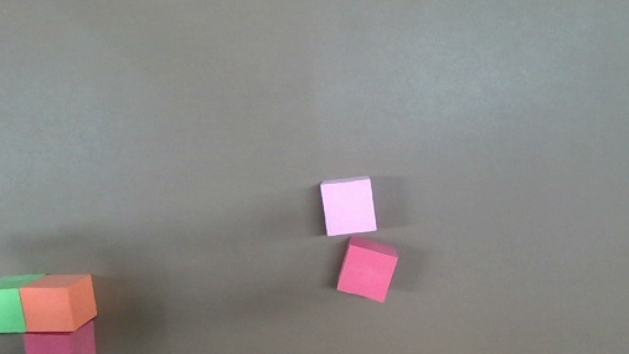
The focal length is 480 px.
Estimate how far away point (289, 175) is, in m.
0.616
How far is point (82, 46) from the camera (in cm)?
59.0
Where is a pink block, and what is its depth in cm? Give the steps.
Position in the image: (371, 261)
Opposite edges: (344, 262), (392, 276)
Apparent size = sqrt((392 - 344)^2 + (276 - 262)^2) = 50 px
Physical size ≈ 6.0 cm
Depth = focal length * physical size / apparent size = 480 * 6.0 / 50 = 57.6 cm
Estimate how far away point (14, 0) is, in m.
0.582
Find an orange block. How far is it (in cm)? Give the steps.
Position in the image: (60, 304)
Opposite edges: (58, 275), (58, 332)
Apparent size = 332 - 275 = 57 px
Physical size ≈ 7.6 cm
Depth = focal length * physical size / apparent size = 480 * 7.6 / 57 = 64.0 cm
